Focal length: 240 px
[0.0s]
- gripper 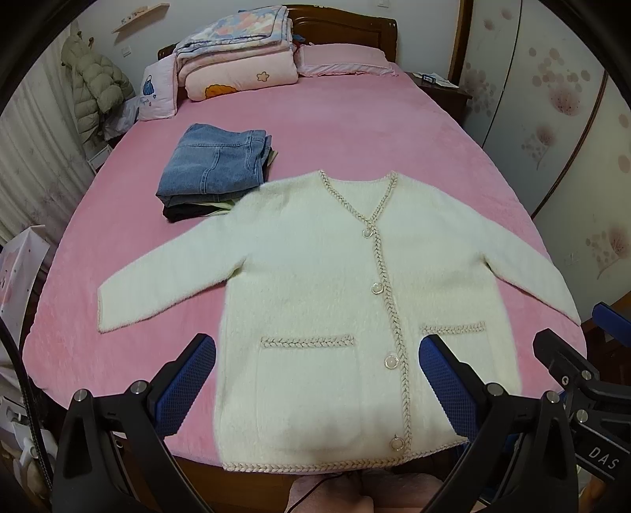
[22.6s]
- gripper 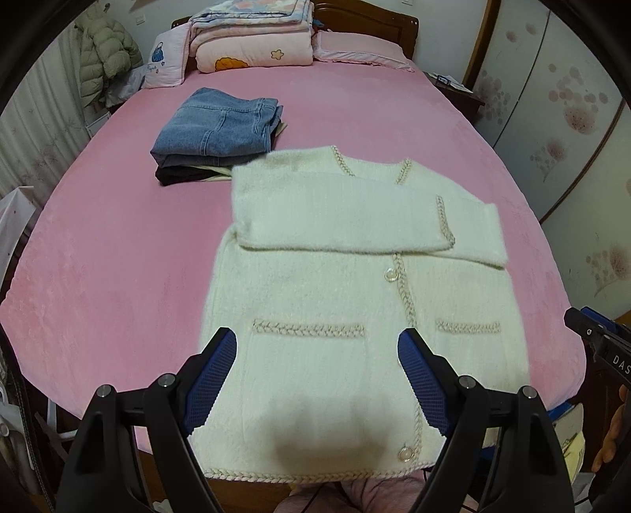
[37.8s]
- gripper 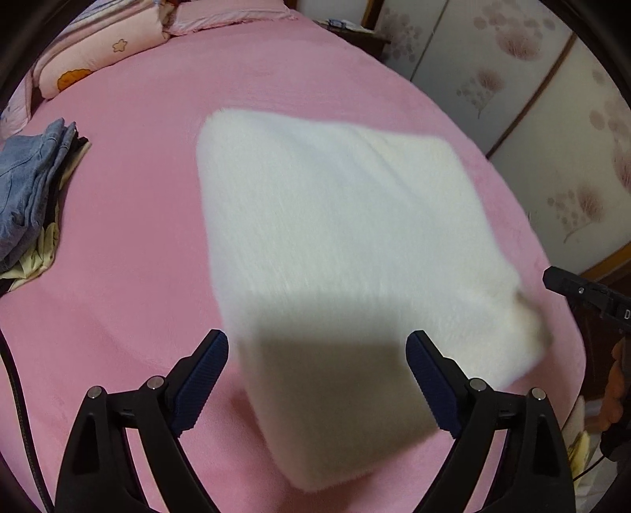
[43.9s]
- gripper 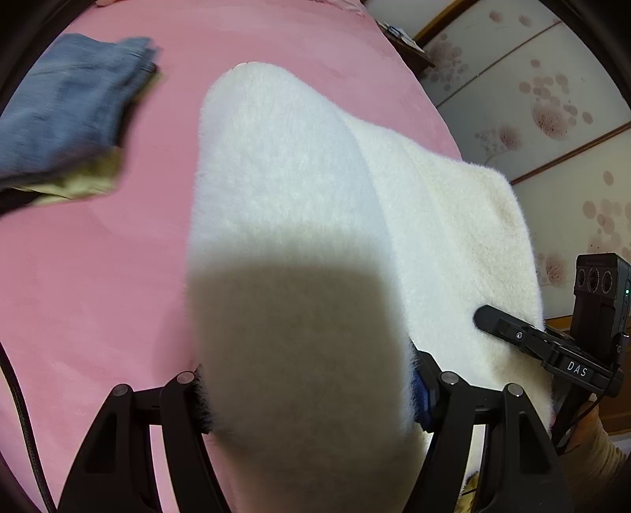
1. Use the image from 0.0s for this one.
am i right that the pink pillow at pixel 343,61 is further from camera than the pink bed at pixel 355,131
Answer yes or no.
yes
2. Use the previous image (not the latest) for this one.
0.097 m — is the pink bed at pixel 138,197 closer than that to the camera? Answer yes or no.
no
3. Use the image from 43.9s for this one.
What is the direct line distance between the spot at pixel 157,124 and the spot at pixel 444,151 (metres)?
Close to 0.659 m.
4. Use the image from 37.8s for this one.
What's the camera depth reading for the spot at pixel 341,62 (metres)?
I'd estimate 0.478 m.
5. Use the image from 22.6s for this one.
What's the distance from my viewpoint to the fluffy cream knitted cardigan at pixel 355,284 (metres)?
It's 0.358 m away.
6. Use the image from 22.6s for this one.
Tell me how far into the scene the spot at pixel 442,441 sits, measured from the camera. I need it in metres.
Its depth is about 0.236 m.
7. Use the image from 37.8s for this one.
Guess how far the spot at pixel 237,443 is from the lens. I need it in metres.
The spot at pixel 237,443 sits about 0.142 m away.
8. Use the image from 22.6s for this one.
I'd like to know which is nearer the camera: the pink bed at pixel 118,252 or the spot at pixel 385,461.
The spot at pixel 385,461 sits closer.
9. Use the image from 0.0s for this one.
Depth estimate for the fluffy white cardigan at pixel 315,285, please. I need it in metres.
0.426 m.
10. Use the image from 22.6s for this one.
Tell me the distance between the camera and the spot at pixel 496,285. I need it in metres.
0.366 m, roughly.
